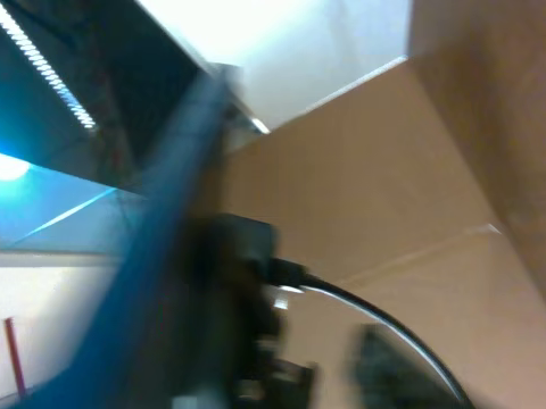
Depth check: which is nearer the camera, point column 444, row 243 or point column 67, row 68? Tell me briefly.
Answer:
Should be point column 444, row 243.
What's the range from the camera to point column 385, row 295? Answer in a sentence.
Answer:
The camera is 81 cm from point column 385, row 295.
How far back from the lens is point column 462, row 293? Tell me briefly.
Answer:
About 76 cm from the camera.
